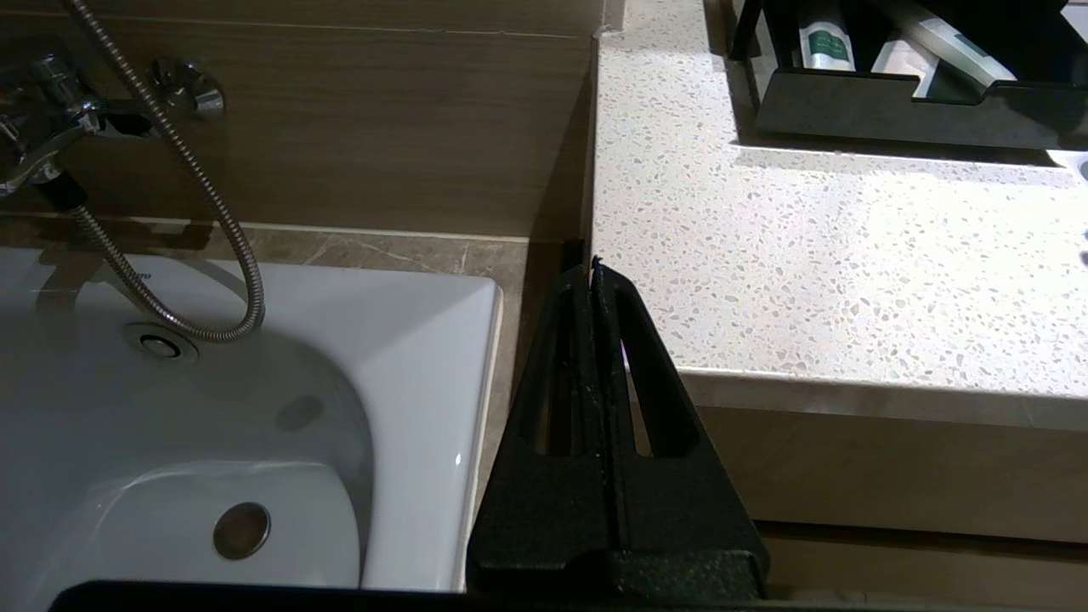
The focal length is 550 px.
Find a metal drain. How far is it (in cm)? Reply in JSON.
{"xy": [243, 525], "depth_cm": 55.0}
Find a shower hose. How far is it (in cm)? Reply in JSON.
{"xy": [194, 330], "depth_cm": 48.3}
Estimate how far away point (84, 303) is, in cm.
47.4
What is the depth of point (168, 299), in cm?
48.6
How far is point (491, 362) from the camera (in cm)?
49.7
